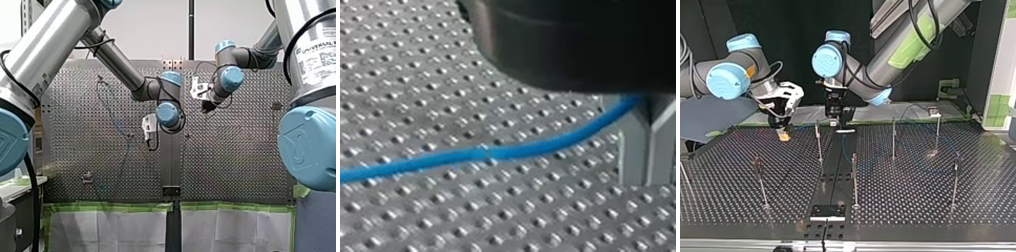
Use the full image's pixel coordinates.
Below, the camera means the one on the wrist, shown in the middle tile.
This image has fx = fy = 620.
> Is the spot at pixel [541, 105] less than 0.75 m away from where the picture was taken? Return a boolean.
true
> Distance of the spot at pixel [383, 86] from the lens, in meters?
0.447
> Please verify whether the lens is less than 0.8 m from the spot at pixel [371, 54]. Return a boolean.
true
